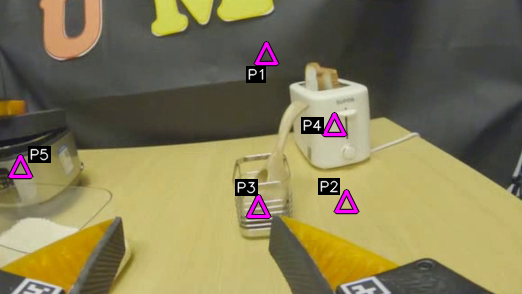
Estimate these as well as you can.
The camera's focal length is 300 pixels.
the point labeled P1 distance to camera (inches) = 28.1
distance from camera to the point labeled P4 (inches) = 20.6
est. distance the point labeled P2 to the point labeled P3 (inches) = 6.0
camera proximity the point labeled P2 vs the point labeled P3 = point labeled P3
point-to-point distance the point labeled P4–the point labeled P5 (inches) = 22.2
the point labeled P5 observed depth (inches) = 15.2
